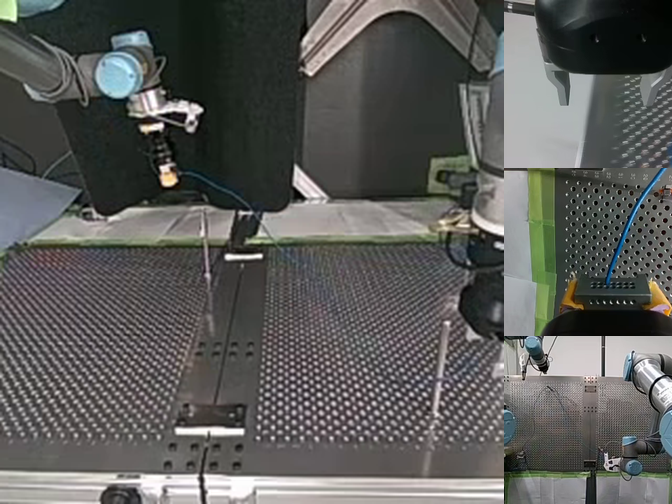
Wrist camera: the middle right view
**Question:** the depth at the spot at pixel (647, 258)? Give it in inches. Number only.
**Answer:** 14.3

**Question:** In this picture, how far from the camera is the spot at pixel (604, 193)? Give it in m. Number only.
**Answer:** 0.358

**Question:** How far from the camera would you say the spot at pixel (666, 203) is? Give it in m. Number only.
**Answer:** 0.333

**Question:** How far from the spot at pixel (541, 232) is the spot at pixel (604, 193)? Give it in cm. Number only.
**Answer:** 14.0

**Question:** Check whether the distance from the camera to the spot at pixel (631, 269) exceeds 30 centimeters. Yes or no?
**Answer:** yes

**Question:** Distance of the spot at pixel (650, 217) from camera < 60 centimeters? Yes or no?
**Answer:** yes

